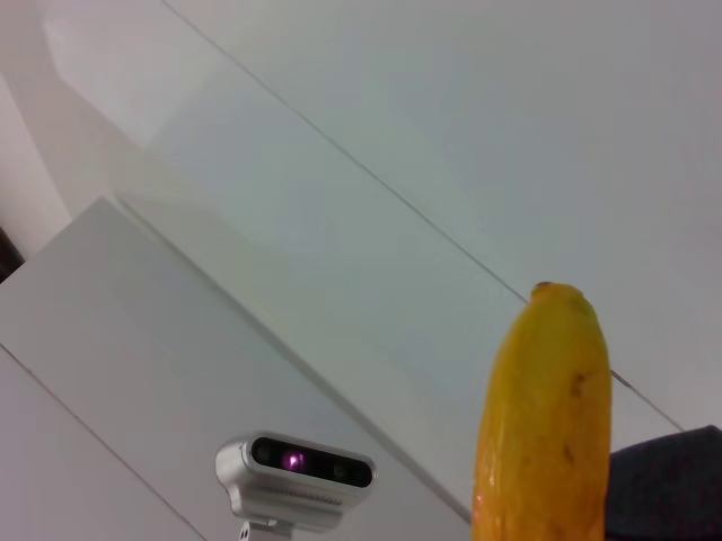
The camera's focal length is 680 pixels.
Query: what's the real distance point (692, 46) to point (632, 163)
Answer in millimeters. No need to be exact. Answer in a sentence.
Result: In the real scene, point (692, 46) and point (632, 163) are separated by 91 millimeters, point to point.
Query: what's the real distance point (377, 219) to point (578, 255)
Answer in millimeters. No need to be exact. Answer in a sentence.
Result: In the real scene, point (377, 219) and point (578, 255) are separated by 224 millimeters, point to point.
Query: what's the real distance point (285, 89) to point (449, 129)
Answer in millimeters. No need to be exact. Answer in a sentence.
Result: In the real scene, point (285, 89) and point (449, 129) are separated by 185 millimeters, point to point.
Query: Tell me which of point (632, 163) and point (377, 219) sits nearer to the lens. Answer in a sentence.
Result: Comparing how far point (632, 163) and point (377, 219) are from the camera, the nearer is point (632, 163).
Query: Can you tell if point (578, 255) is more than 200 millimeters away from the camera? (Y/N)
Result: Y
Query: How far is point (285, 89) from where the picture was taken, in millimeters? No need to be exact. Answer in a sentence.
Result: Measured from the camera, point (285, 89) is 627 millimeters away.
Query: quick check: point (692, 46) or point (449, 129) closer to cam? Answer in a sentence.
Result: Comparing point (692, 46) with point (449, 129), the nearer to the camera is point (692, 46).
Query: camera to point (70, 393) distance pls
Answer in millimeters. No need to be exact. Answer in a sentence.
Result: The distance from the camera to point (70, 393) is 1273 millimeters.
